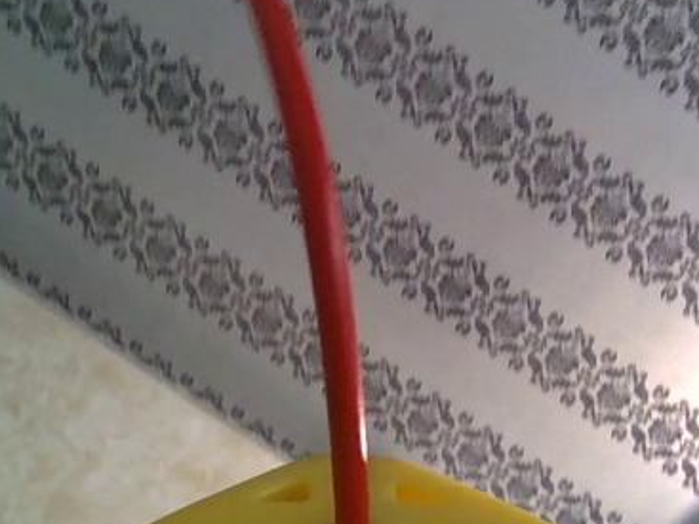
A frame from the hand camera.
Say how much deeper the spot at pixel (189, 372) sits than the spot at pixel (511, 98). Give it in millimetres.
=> 148 mm.
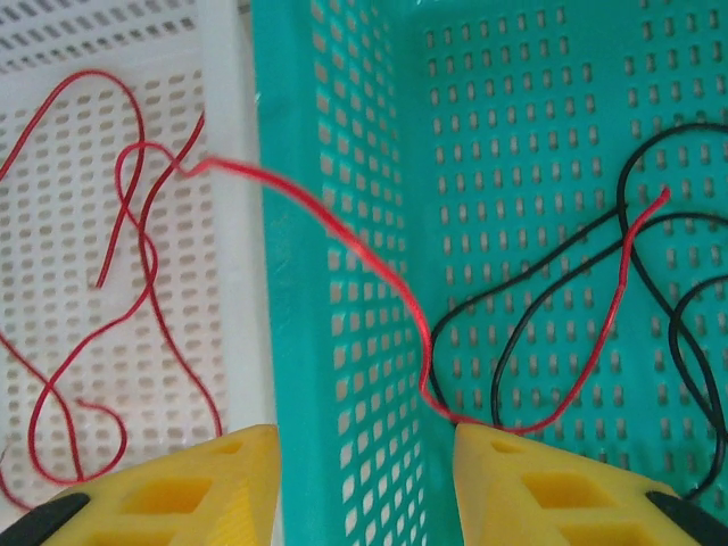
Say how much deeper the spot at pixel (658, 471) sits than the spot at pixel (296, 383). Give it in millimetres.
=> 70 mm.
